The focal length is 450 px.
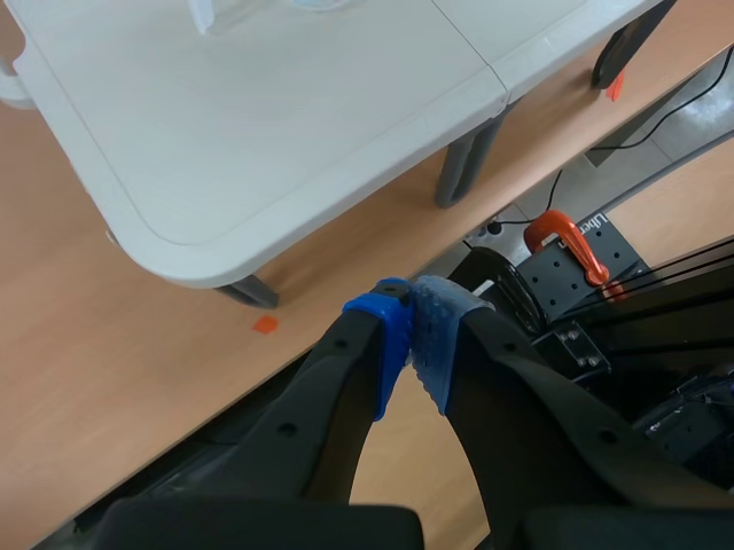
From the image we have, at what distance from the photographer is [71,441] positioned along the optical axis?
47.9cm

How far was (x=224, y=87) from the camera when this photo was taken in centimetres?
30.9

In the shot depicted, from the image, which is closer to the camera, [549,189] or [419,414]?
[419,414]

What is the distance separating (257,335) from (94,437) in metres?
0.204

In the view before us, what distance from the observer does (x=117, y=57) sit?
0.315m

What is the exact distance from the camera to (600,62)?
0.503 metres

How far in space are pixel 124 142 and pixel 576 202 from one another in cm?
119.4

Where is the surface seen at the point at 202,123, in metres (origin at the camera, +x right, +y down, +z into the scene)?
(-0.114, -0.109, 0.304)

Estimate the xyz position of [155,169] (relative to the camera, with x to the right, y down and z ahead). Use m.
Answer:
(-0.143, -0.076, 0.297)

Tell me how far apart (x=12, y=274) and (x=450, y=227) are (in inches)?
20.01

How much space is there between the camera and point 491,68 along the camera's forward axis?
30.7 cm

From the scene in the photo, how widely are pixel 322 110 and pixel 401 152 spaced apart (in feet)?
0.202

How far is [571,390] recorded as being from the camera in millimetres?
77

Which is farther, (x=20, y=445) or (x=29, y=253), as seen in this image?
(x=29, y=253)

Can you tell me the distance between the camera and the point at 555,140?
534 millimetres

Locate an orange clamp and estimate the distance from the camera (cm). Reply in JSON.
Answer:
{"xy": [568, 240], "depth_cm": 48.0}

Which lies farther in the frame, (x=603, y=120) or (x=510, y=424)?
(x=603, y=120)

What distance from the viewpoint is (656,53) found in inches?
21.82
